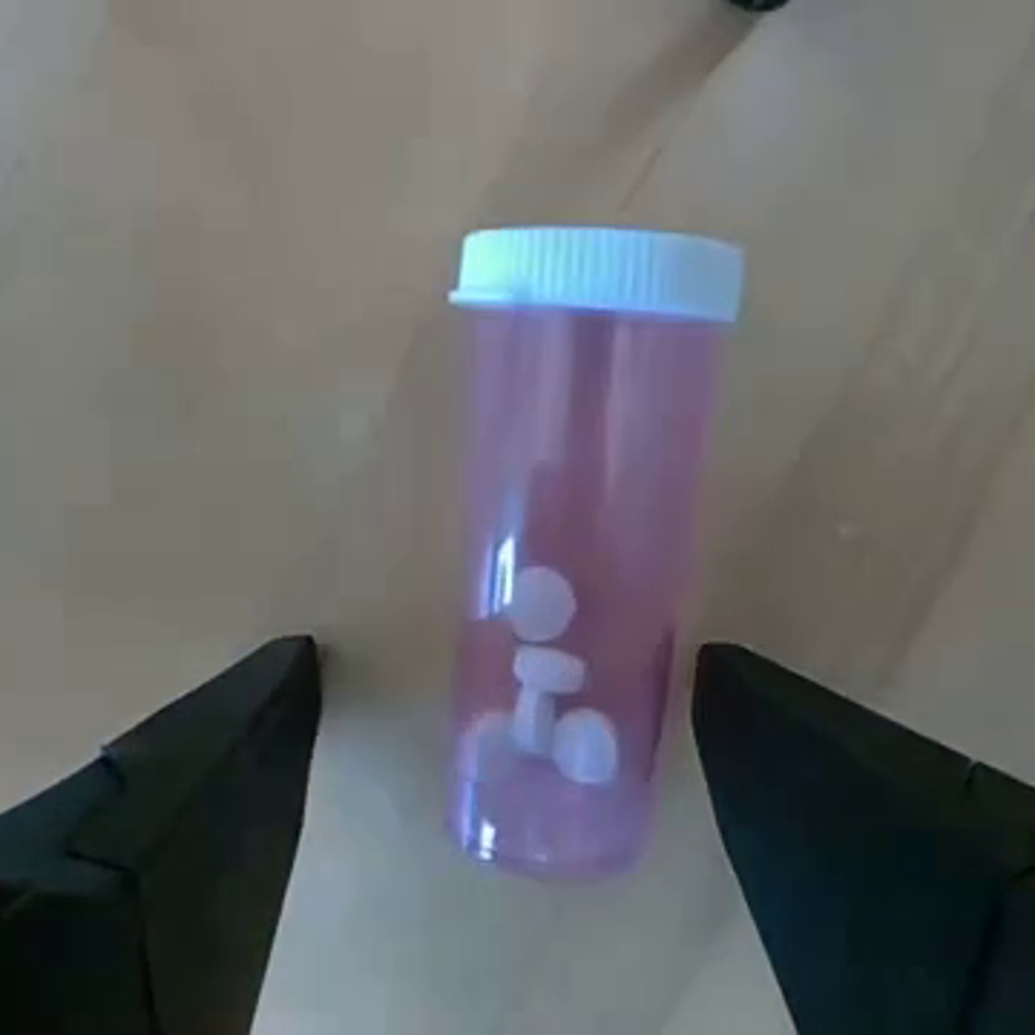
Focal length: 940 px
Give the 3D distance separating the pink bottle at column 619, row 415 and the white cap at column 582, row 268. Give it in cm. Round it.
about 2 cm
Can you tell how far the white cap at column 582, row 268 is from the camera, in cm? Round it.
about 9 cm
longest dimension the white cap at column 582, row 268
Give it in cm. Round it.
about 3 cm
